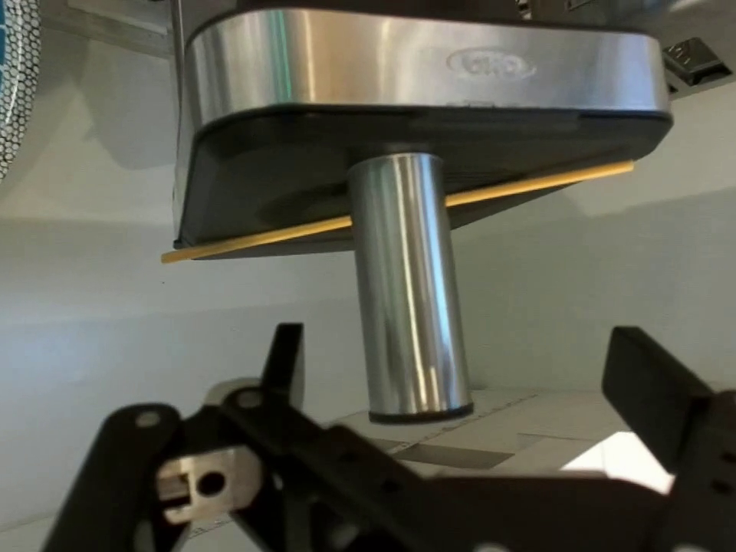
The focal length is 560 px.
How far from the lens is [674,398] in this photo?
0.130m

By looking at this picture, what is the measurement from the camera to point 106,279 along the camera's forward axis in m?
0.512

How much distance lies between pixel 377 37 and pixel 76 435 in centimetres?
45.8

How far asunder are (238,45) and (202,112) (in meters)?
0.021

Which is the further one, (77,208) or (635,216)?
(635,216)

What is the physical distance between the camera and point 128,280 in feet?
1.724

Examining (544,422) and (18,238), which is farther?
(544,422)

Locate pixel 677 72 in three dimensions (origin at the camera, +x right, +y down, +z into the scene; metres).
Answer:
(0.294, -0.194, 0.549)

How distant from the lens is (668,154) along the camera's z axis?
67.2 centimetres

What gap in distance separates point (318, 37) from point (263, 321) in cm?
50.8

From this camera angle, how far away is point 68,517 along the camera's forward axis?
0.266ft

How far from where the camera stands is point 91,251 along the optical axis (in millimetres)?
504

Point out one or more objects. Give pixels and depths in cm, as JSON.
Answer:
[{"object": "coffee maker", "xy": [381, 69], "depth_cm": 15.5}, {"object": "metal container", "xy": [404, 277], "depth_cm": 16.9}]

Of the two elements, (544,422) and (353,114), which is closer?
(353,114)

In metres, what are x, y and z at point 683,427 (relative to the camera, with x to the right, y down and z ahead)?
(0.069, 0.033, 0.127)

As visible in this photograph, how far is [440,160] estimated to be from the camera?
0.601ft

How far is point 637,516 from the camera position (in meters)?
0.087

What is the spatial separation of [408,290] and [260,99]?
68 millimetres
